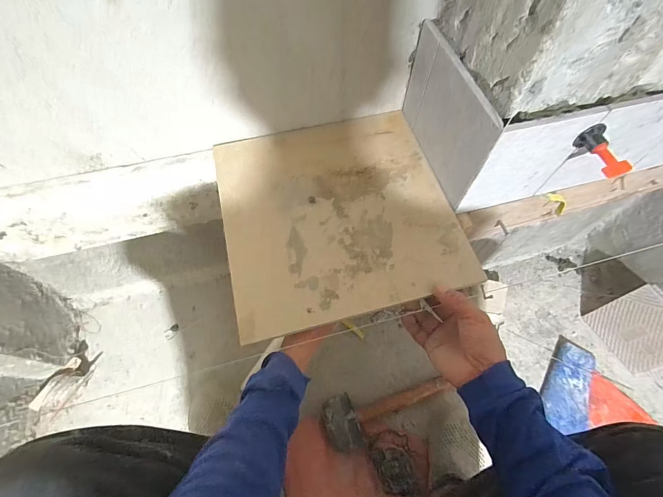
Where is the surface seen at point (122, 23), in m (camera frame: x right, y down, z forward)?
(-0.213, -0.229, 0.345)

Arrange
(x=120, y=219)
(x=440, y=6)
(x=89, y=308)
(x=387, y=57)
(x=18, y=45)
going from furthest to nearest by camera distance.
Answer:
(x=89, y=308)
(x=120, y=219)
(x=387, y=57)
(x=440, y=6)
(x=18, y=45)

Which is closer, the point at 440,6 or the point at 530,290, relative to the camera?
the point at 440,6

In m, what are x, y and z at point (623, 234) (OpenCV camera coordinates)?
(0.647, -0.030, 0.748)

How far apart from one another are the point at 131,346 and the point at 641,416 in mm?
1084

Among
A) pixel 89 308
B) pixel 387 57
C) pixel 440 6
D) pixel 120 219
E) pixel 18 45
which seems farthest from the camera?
pixel 89 308

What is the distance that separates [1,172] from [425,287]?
57.9 cm

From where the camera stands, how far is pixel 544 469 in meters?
0.285

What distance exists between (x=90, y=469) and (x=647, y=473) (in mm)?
472

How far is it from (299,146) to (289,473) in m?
0.590

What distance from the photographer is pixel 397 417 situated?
2.255 feet

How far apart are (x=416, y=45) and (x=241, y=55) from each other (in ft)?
0.741

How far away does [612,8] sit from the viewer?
27.1 cm

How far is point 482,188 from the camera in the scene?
0.411 m

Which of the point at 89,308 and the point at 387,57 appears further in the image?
the point at 89,308

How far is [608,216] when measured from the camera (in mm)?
766

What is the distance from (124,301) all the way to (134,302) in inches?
0.91

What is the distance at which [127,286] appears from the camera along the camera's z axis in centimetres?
80.8

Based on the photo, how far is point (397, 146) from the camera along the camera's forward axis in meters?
0.497

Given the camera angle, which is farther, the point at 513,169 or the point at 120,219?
the point at 120,219

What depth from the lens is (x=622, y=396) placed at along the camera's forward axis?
2.282 ft

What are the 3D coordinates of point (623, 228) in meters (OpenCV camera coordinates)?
(0.642, -0.043, 0.744)

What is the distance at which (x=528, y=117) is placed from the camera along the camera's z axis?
1.133 feet
